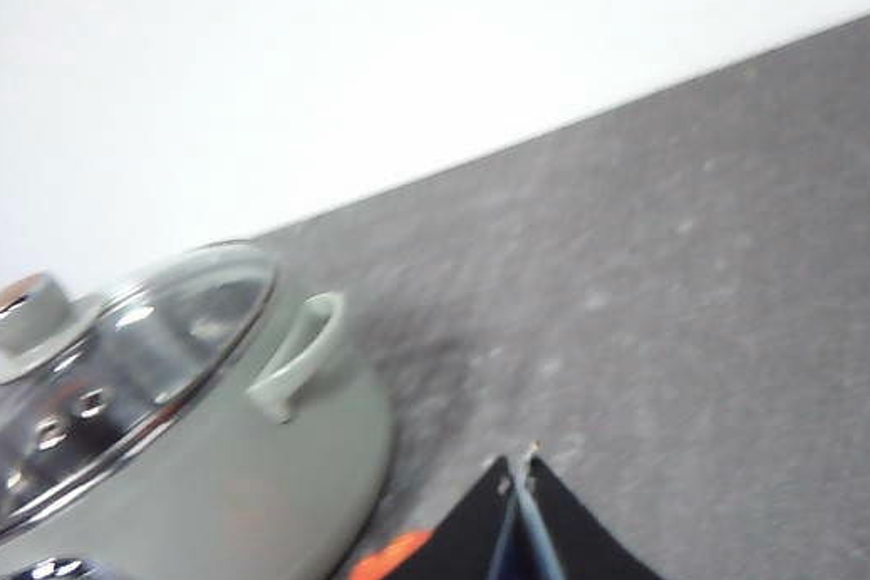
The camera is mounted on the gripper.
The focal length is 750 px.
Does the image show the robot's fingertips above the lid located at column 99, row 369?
No.
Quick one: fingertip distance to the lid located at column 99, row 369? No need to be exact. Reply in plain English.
Measured from the fingertips, the lid located at column 99, row 369 is 0.36 meters away.
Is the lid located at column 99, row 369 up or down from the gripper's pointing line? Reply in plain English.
For pointing at the lid located at column 99, row 369, the required vertical shift in the end effector's frame is down.
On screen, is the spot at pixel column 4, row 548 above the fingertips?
No.
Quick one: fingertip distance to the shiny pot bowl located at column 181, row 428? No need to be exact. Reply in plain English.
Measured from the fingertips, the shiny pot bowl located at column 181, row 428 is 0.24 meters away.
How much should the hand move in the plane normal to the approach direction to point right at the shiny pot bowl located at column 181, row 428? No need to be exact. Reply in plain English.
Aligning the claw with the shiny pot bowl located at column 181, row 428 in gripper coordinates takes 0.14 meters to the left and 0.09 meters down.
